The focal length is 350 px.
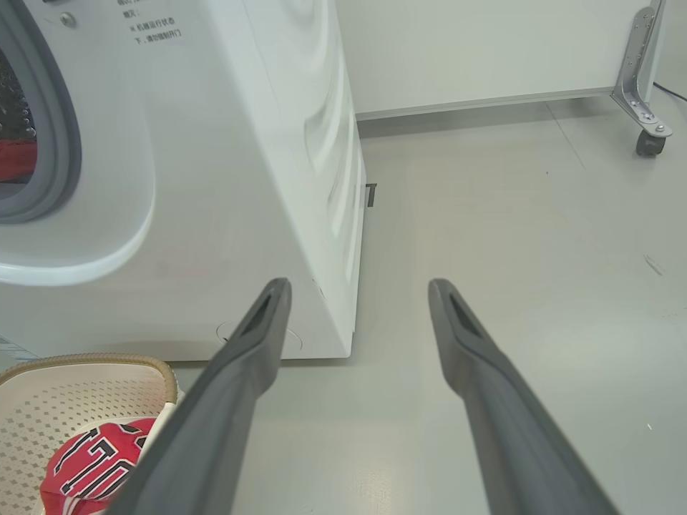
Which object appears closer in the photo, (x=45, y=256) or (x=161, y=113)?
(x=161, y=113)

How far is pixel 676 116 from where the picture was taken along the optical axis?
2.494ft

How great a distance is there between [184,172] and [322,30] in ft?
1.09

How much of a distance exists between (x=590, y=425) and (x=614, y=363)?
0.10 meters

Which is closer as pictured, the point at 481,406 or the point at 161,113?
the point at 481,406

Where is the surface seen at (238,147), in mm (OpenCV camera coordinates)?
(-73, -76, 246)

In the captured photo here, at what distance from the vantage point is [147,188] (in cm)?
28.4

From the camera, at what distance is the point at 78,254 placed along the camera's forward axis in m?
0.36

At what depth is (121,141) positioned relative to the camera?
0.882 feet

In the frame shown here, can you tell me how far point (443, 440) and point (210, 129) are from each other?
39.9 cm

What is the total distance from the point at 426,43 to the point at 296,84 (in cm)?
51.8

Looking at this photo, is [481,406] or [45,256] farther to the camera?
[45,256]

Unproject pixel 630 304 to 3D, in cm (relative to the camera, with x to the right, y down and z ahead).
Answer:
(40.2, 6.5, 47.8)

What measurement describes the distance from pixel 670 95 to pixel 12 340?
55.38 inches

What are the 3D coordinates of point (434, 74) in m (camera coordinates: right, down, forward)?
(0.191, -0.390, 0.769)

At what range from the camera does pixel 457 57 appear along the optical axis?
0.74m

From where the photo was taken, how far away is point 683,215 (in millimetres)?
569

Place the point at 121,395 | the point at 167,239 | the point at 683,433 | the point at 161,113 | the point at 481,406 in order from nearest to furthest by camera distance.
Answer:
the point at 481,406 < the point at 161,113 < the point at 167,239 < the point at 683,433 < the point at 121,395

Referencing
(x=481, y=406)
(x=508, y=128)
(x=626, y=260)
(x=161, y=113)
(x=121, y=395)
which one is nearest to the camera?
(x=481, y=406)

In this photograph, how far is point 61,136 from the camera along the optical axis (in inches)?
10.50

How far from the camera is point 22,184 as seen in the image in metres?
0.36

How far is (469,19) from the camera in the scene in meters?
0.69

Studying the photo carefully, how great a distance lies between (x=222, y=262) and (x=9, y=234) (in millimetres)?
232
